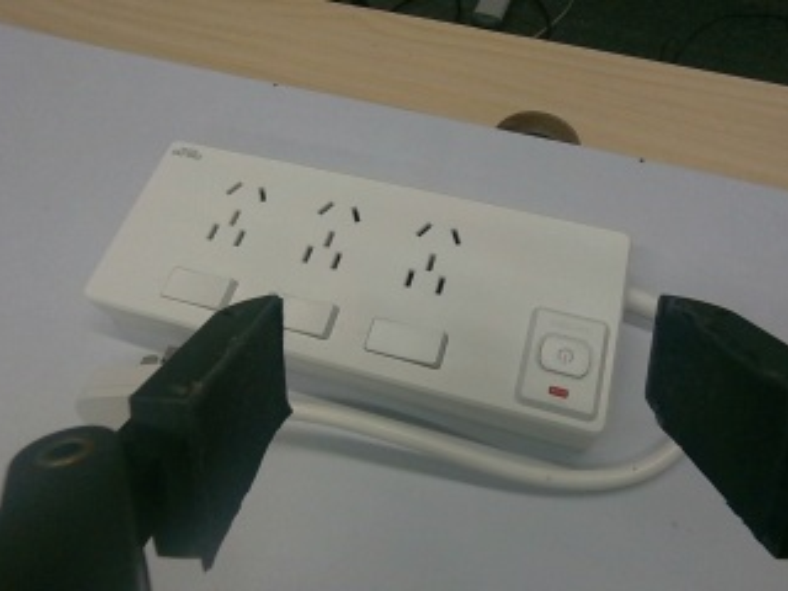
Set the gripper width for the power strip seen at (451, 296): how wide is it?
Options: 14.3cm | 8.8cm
8.8cm
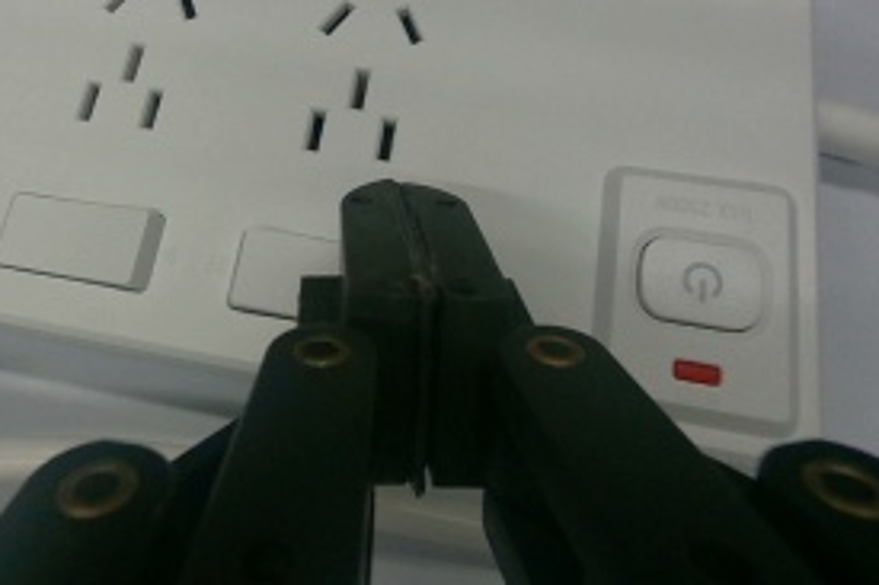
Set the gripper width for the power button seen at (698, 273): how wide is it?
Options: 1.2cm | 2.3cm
1.2cm
